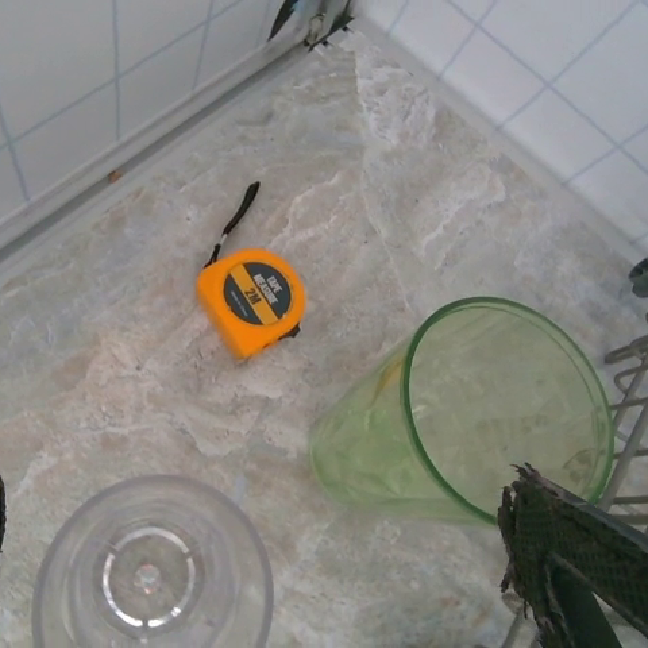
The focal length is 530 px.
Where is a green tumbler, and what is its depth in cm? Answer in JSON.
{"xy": [488, 390], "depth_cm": 21.8}
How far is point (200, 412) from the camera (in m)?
0.302
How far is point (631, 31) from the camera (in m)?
0.356
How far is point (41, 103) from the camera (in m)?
0.305
